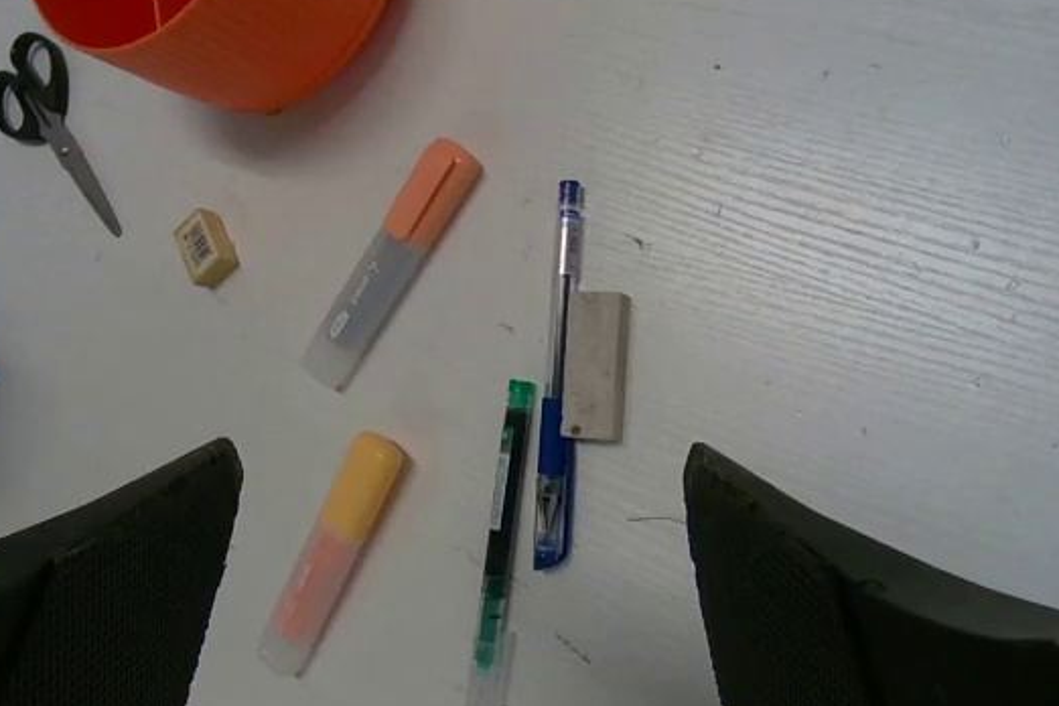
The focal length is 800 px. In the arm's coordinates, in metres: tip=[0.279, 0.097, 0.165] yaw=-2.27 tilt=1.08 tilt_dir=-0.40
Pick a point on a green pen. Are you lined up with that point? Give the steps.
Green pen: pixel (498, 552)
Going straight down, the gripper lands at: (679, 462)
Gap right in the picture ≈ -0.071 m
Gap up in the picture ≈ -0.036 m
Picture right, in the arm's axes = (cos(yaw), sin(yaw)) = (cos(-2.27), sin(-2.27)) = (-0.644, -0.765)
Picture up, in the arm's axes = (-sin(yaw), cos(yaw)) = (0.765, -0.644)
Move = gap right × picture right + gap up × picture up = -0.071 × (-0.644, -0.765) + (-0.036) × (0.765, -0.644) = (0.018, 0.077) m
Goal = tip + move = (0.279, 0.097) + (0.018, 0.077) = (0.297, 0.174) m
Distance to move = √(0.018² + 0.077²) = 0.079 m
Lined up (within 0.02 m)? 0.079 ≥ 0.02, so no
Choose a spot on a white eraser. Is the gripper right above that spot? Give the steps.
White eraser: pixel (595, 366)
Going straight down, the gripper lands at: (679, 462)
Gap right in the picture ≈ -0.028 m
Gap up in the picture ≈ 0.035 m
Picture right, in the arm's axes = (cos(yaw), sin(yaw)) = (cos(-2.27), sin(-2.27)) = (-0.644, -0.765)
Picture up, in the arm's axes = (-sin(yaw), cos(yaw)) = (0.765, -0.644)
Move = gap right × picture right + gap up × picture up = -0.028 × (-0.644, -0.765) + 0.035 × (0.765, -0.644) = (0.045, -0.001) m
Goal = tip + move = (0.279, 0.097) + (0.045, -0.001) = (0.324, 0.096) m
Distance to move = √(0.045² + (-0.001)²) = 0.045 m
Lined up (within 0.02 m)? 0.045 ≥ 0.02, so no
